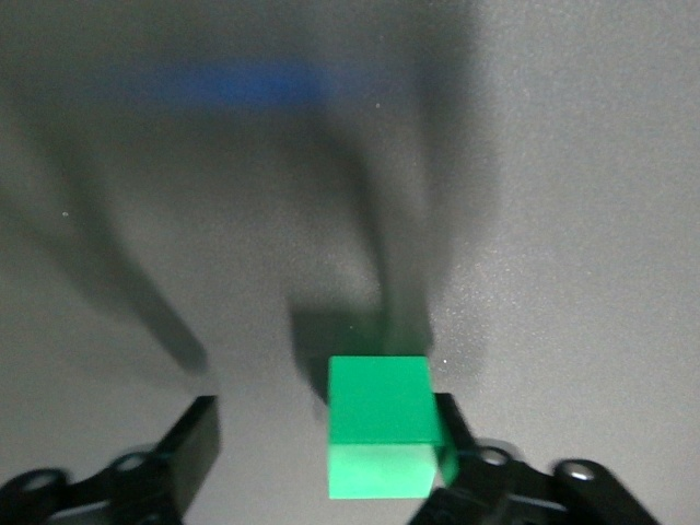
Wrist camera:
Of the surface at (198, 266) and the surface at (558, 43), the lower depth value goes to the surface at (558, 43).
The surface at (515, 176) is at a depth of 11 cm.
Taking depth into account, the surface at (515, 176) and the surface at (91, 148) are 11 cm apart.
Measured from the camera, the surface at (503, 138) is 10 cm away.
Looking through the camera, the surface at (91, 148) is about 10 cm away.
